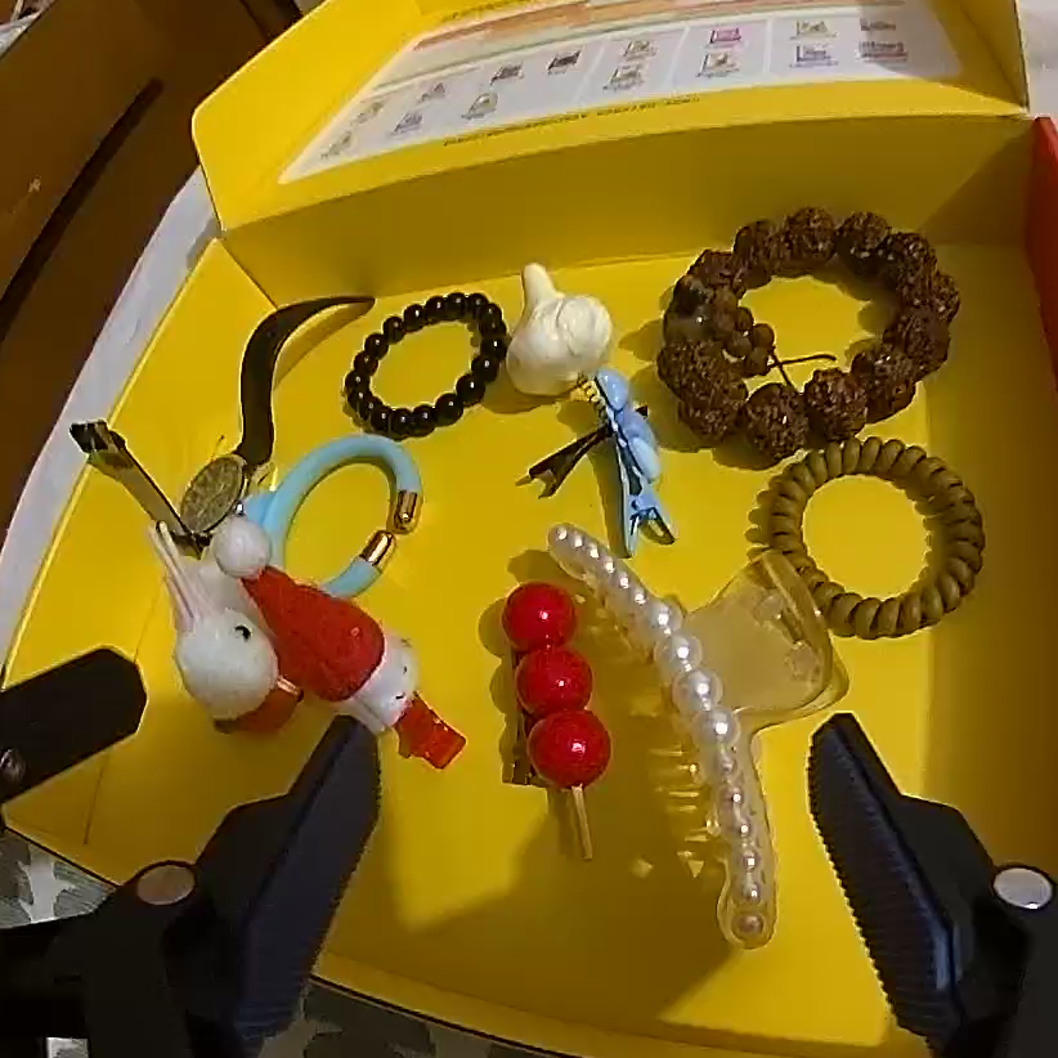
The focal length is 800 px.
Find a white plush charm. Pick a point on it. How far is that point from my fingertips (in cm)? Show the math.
Where the fingertips would meet: at (601, 748), depth ≈ 12.9 cm
White plush charm: at (560, 337), depth ≈ 23.2 cm
Forward = object depth - fingertip depth = 23.2 - 12.9 = 10.3 cm
Right of the fingertips ≈ -1.1 cm
Down from the fingertips ≈ -9.3 cm
Distance = √(forward² + right² + down²) = √(10.3² + (-1.1)² + (-9.3)²) = 13.9 cm
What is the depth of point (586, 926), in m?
0.175
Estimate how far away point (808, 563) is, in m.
0.193
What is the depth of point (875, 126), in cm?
21.8
